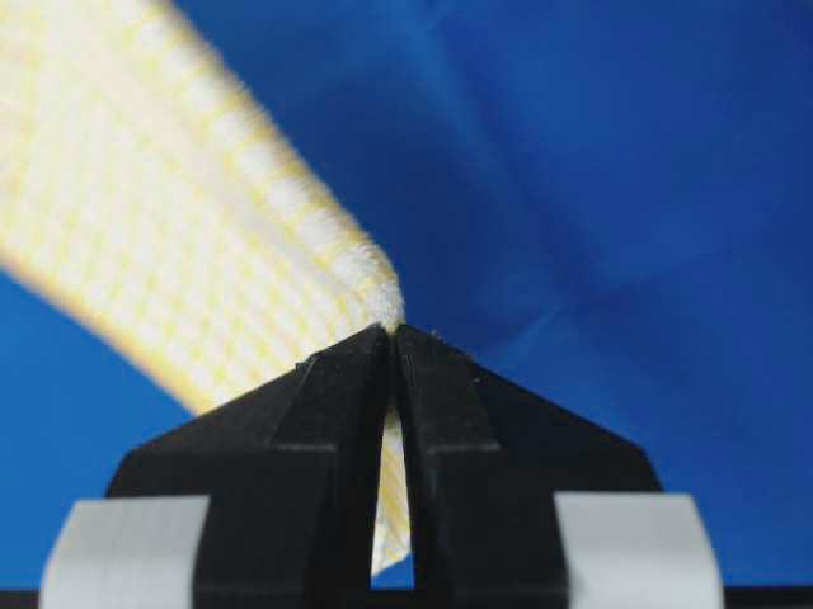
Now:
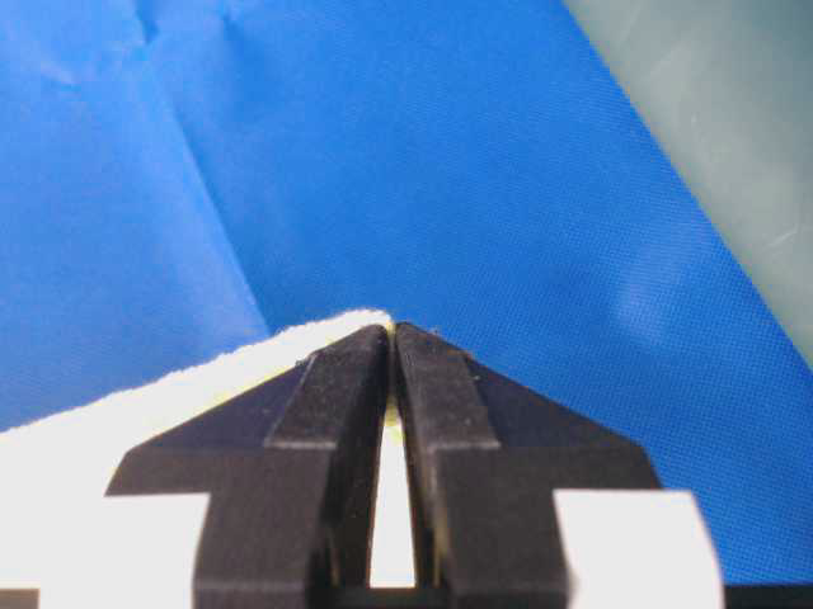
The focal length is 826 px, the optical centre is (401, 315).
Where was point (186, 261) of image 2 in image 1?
out of view
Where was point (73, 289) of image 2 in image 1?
out of view
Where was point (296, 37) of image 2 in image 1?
out of view
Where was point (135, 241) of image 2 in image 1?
out of view
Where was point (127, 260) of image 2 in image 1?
out of view
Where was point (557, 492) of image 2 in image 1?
on the gripper
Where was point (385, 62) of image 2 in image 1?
out of view
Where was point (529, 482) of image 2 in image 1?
on the gripper
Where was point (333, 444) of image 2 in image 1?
on the gripper
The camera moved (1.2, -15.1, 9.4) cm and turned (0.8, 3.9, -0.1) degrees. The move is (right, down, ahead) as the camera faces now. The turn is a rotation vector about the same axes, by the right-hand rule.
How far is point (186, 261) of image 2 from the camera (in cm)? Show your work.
Match in image 1: out of view, so can't triangulate
Depth ≈ 27.9 cm
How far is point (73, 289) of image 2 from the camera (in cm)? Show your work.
Match in image 1: out of view, so can't triangulate
Depth ≈ 27.6 cm
